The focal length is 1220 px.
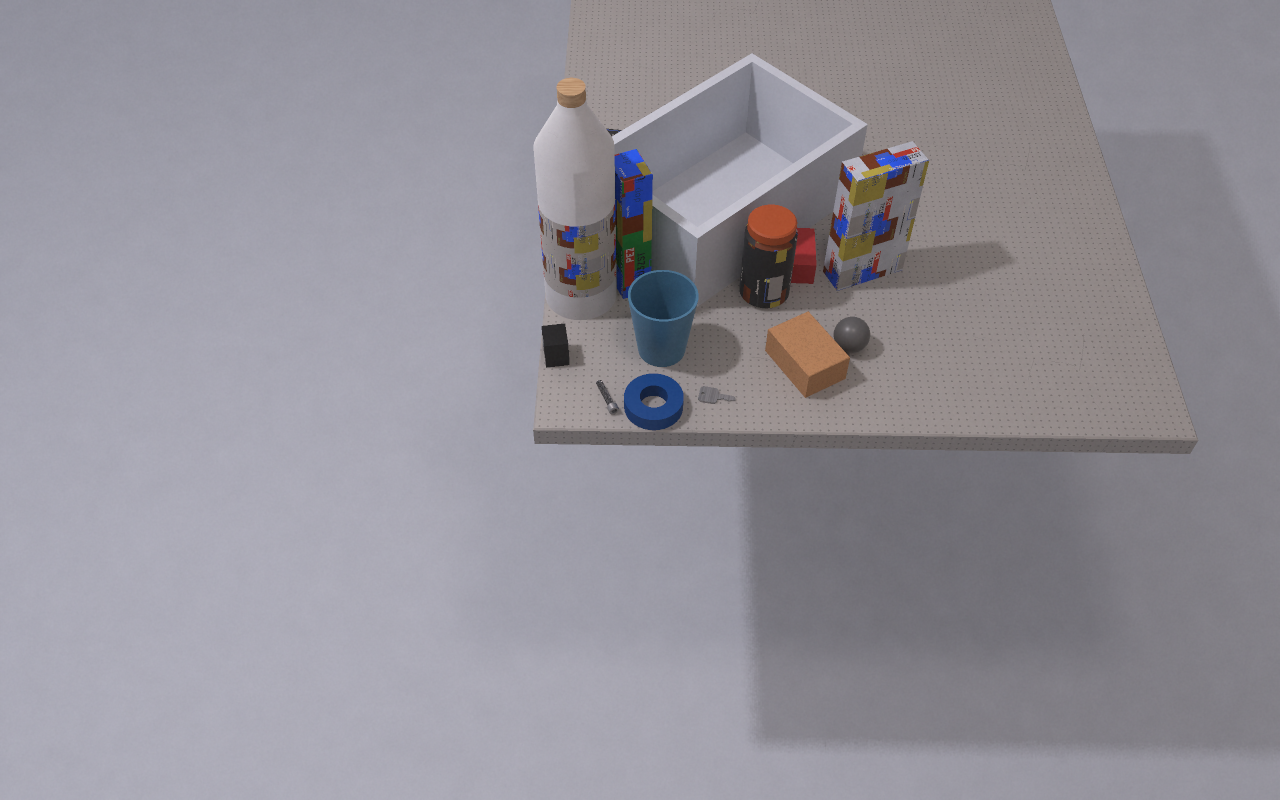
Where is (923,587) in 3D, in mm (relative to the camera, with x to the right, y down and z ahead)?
(487, 322, 2095)

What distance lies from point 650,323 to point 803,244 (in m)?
0.269

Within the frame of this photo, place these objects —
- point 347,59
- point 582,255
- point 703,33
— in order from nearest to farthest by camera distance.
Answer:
point 582,255, point 703,33, point 347,59

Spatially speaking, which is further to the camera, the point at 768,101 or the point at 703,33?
the point at 703,33

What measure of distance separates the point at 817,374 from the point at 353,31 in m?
2.141

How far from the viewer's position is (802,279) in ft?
4.966

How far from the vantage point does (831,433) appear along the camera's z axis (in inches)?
54.13

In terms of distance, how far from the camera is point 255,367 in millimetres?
2395

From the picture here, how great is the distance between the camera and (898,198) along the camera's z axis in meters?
1.423

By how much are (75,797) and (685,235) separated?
1.294m

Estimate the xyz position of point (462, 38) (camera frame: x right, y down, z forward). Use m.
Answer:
(-0.447, -0.911, 3.070)

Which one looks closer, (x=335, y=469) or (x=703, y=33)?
(x=703, y=33)

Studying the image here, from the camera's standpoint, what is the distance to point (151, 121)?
2.862 metres

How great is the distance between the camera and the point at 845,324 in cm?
142.3

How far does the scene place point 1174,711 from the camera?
6.418ft

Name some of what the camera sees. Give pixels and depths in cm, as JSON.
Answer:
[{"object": "box", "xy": [632, 218], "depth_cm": 140.1}, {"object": "jar", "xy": [768, 256], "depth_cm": 141.6}]

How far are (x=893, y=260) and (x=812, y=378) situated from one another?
230 millimetres

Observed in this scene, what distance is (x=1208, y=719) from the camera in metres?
1.948
